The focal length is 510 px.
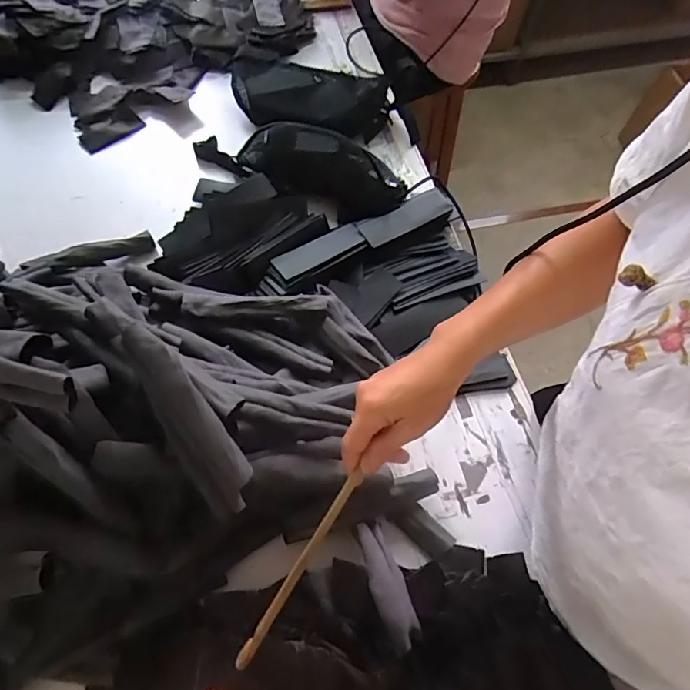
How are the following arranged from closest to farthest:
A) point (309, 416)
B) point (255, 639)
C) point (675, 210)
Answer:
point (675, 210), point (255, 639), point (309, 416)

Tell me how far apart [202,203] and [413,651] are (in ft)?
2.302

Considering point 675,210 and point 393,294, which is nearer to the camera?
point 675,210

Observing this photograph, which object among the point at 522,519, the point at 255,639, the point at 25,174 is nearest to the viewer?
the point at 255,639

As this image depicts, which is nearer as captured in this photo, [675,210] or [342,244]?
[675,210]

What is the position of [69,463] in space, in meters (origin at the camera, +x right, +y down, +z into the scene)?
(-0.251, 0.108, 0.456)

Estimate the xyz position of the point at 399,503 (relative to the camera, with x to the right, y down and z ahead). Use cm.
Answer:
(6.3, 18.4, 59.8)

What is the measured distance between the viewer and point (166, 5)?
1.035 m

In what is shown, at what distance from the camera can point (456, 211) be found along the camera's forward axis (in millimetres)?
821

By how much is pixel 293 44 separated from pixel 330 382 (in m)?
0.792

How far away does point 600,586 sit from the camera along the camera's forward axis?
0.358 meters

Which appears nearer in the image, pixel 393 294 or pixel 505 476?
pixel 505 476

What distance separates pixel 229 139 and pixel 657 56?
2.296 metres

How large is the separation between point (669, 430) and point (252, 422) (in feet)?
1.235

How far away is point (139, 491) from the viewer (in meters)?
0.500

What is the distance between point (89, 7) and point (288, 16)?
1.362ft

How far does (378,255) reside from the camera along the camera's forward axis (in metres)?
0.775

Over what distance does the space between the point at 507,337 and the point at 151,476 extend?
36.9 cm

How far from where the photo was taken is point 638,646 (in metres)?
0.340

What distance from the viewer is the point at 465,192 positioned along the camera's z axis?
85.64 inches

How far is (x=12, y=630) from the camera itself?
465 millimetres

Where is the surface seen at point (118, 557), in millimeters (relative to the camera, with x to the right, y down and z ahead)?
(-222, 208, 493)

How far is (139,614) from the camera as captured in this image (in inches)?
20.40
